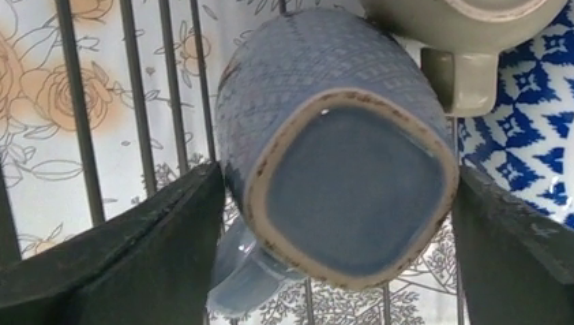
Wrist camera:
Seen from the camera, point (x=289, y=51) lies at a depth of 0.14 m.
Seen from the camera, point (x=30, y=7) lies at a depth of 0.23 m.
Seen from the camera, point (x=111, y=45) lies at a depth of 0.23 m.
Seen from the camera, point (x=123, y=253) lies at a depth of 0.09 m.
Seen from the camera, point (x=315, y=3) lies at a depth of 0.22 m.
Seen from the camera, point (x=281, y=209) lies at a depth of 0.13 m.
